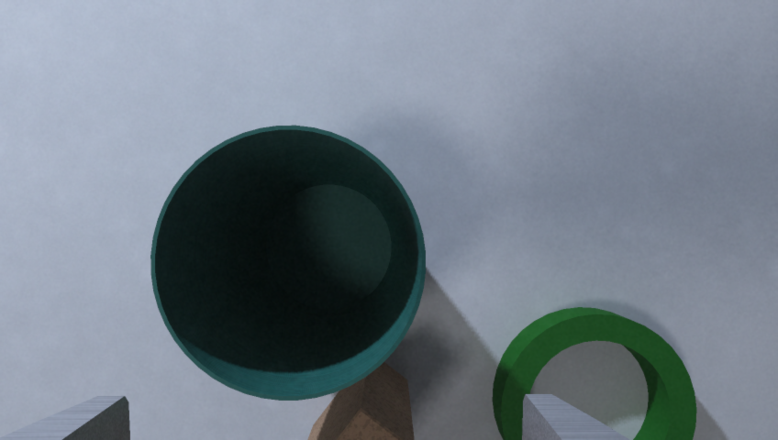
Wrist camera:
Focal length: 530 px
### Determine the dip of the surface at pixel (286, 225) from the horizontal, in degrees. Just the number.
0

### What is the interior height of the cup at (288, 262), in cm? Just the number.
12.0

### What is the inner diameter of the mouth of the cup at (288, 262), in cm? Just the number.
9.1

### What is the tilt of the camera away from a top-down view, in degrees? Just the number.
0

